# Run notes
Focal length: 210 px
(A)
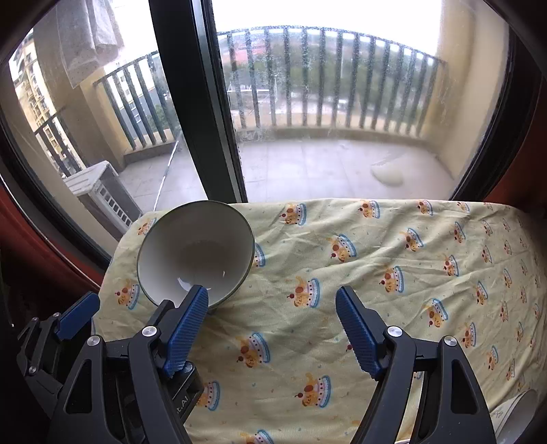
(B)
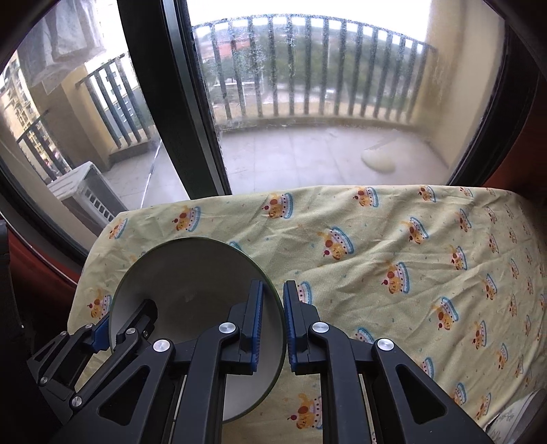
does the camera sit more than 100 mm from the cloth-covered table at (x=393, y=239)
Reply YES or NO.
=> YES.
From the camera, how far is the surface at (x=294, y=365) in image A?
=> 188 mm.
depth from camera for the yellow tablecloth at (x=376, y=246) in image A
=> 261 mm.
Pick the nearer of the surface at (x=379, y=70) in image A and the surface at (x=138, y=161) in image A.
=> The surface at (x=379, y=70) in image A.
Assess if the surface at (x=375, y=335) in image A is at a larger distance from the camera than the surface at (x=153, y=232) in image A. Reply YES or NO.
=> NO.
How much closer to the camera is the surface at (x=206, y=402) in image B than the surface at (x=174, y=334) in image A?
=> 30 mm.
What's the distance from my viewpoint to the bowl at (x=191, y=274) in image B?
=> 138 mm.
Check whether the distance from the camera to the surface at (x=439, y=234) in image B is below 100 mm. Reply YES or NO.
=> NO.
